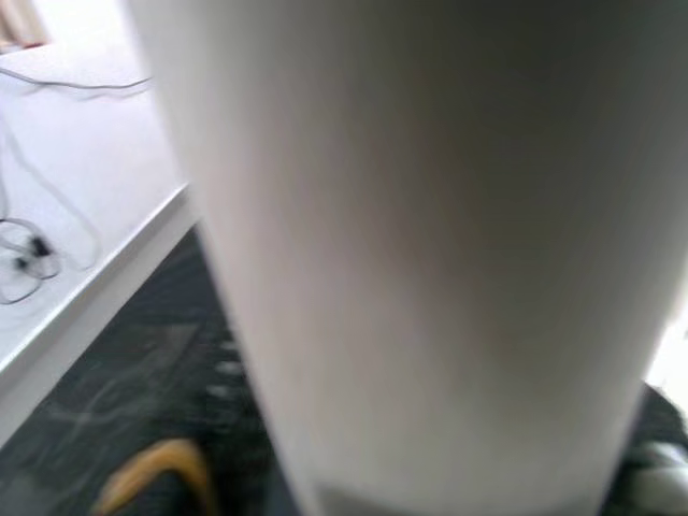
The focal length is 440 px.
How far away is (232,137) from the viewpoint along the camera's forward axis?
0.155 feet

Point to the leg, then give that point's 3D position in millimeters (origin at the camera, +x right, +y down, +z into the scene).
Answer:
(430, 247), at (9, 0, 45)

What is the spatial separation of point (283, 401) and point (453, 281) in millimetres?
33

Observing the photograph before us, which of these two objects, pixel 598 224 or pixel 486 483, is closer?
pixel 598 224

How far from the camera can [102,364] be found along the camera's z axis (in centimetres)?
24.5

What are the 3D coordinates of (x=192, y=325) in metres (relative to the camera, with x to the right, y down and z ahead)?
(-0.092, 0.045, 0.264)

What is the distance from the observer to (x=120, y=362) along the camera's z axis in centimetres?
24.4

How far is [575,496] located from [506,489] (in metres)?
0.010

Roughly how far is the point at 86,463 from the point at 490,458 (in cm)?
20.0

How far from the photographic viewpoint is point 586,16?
34 mm

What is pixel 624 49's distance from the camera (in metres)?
0.035

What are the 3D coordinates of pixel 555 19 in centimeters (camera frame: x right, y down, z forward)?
(1.7, -1.9, 3.5)

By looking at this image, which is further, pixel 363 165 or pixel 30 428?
pixel 30 428

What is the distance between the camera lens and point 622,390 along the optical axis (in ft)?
0.182

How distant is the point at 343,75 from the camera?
0.040 metres

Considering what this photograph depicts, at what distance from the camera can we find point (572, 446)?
58 millimetres

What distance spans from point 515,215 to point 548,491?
0.048m

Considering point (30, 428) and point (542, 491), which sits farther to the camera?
point (30, 428)
